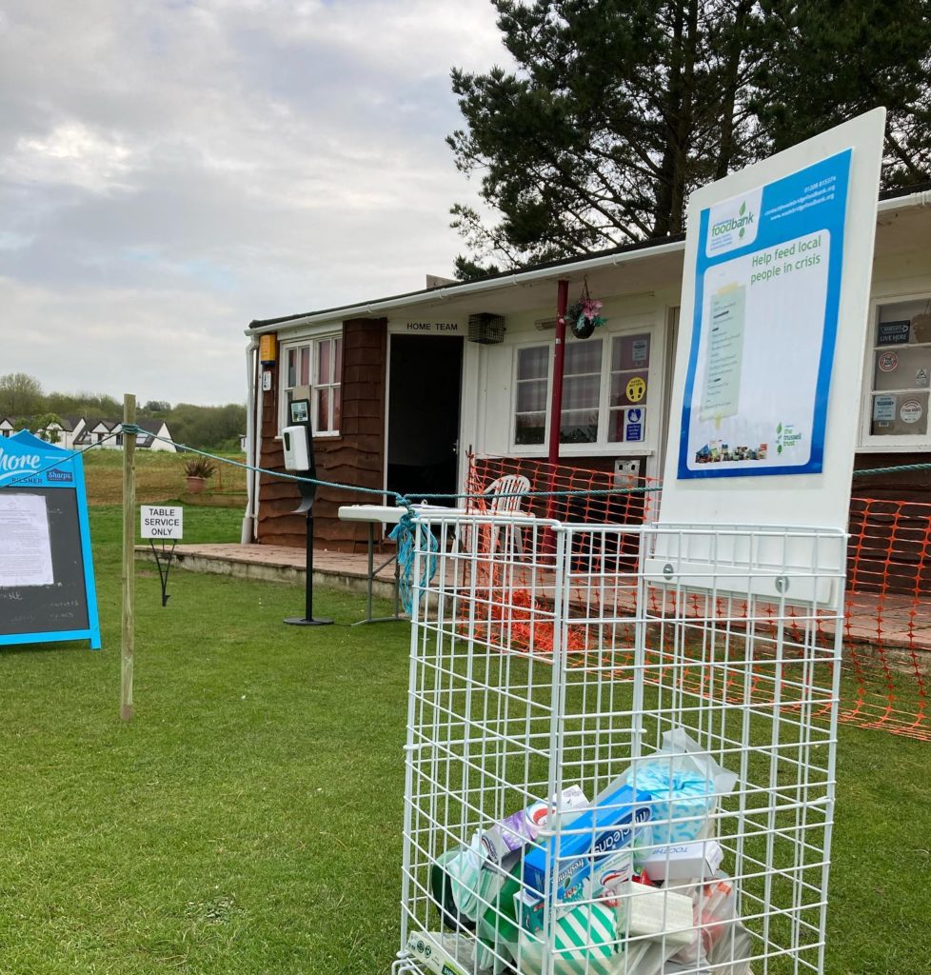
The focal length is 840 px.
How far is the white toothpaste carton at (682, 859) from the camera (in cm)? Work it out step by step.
Edge pixels: (642, 867), (723, 858)
True span ~ 15.2 cm
Span in pixels = sqrt((723 - 642)**2 + (867 - 858)**2) = 81 px
Depth = focal length * true span / span in pixels = 840 * 15.2 / 81 = 157.6 cm
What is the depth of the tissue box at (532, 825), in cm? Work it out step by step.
Edge pixels: (486, 859), (586, 796)
True span ~ 23.2 cm
Span in pixels = sqrt((586 - 486)**2 + (859 - 796)**2) = 118 px
Depth = focal length * true span / span in pixels = 840 * 23.2 / 118 = 165.2 cm
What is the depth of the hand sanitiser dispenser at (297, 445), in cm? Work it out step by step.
Edge pixels: (293, 425), (298, 472)
True span ~ 35.4 cm
Span in pixels = sqrt((298 - 293)**2 + (472 - 425)**2) = 47 px
Depth = focal length * true span / span in pixels = 840 * 35.4 / 47 = 632.7 cm
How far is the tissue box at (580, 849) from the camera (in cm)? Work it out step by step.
Edge pixels: (525, 892), (652, 800)
True span ~ 27.9 cm
Span in pixels = sqrt((652 - 525)**2 + (892 - 800)**2) = 157 px
Depth = focal length * true span / span in pixels = 840 * 27.9 / 157 = 149.3 cm
